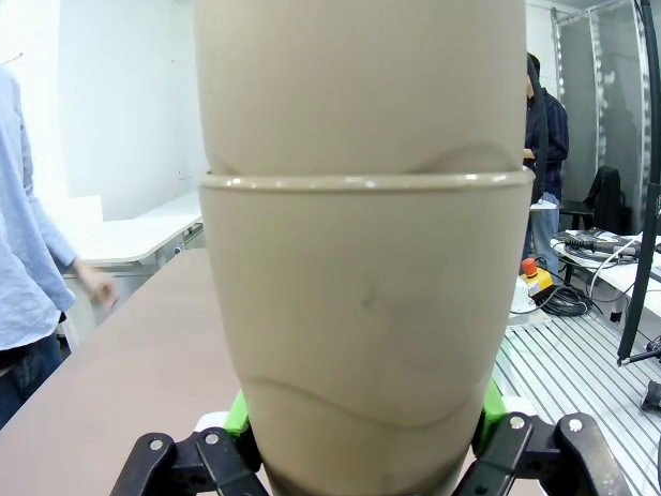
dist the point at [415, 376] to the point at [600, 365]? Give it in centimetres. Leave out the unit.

79.4

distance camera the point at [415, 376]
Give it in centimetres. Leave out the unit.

7.1

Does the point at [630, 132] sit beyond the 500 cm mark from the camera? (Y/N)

N.

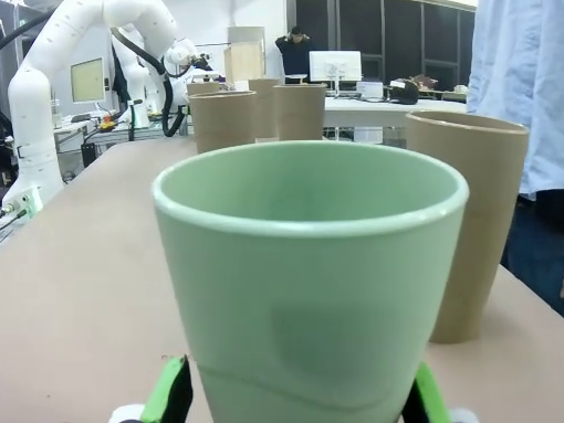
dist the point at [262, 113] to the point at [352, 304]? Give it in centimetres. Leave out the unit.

102.4

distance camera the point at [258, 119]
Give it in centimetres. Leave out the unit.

105.7

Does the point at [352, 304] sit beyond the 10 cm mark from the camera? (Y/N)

N.

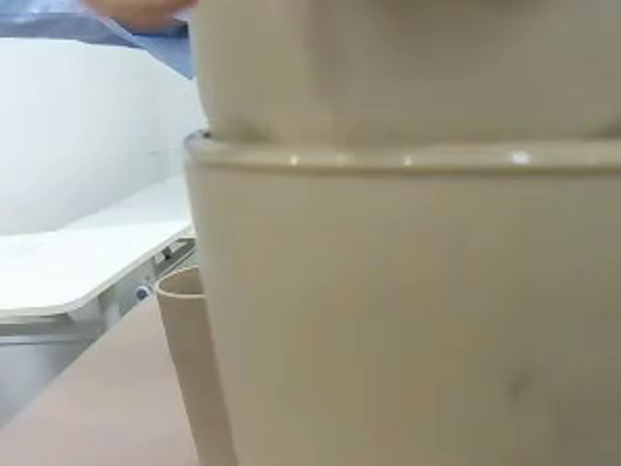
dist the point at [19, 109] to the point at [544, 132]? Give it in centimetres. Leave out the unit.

252.0

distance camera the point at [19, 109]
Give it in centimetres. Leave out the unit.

234.8

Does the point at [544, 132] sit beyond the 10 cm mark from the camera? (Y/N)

N.

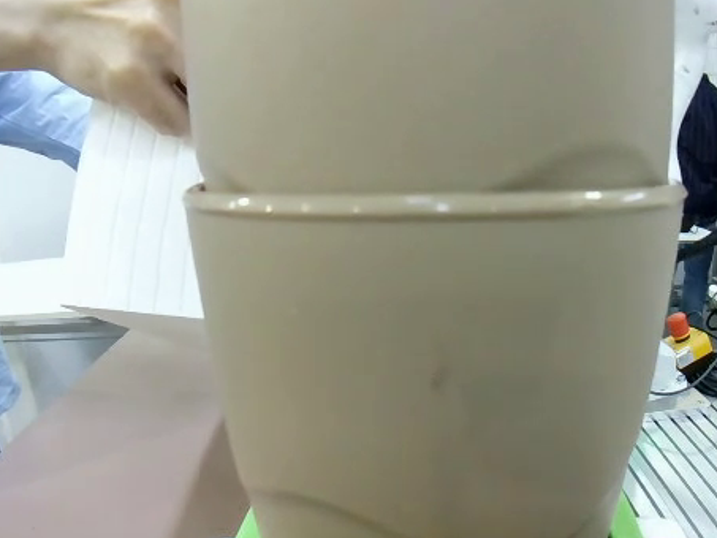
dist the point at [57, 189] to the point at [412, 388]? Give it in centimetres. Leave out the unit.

243.4

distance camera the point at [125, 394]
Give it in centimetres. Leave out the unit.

65.8

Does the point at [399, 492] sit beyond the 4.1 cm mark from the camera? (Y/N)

Y.

